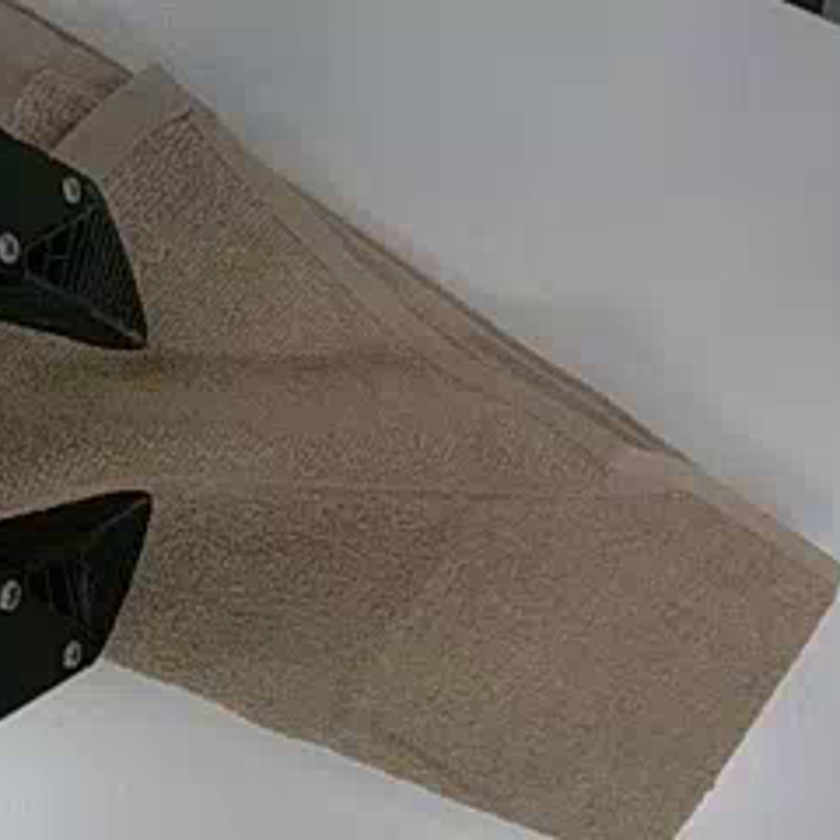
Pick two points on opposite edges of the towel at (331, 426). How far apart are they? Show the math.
Actual size: about 17.3 cm
Opposite edges: (207, 694), (404, 272)
Size in pixels = sqrt((404 - 207)^2 + (694 - 272)^2) = 466 px
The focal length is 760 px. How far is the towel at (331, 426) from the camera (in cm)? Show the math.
Depth = focal length * actual size / size in pixels = 760 * 17.3 / 466 = 28.2 cm
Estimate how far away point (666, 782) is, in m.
0.350
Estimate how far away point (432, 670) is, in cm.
30.4
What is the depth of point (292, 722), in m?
0.288
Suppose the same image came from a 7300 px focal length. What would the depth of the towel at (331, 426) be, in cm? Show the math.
Depth = focal length * actual size / size in pixels = 7300 * 17.3 / 466 = 271.0 cm
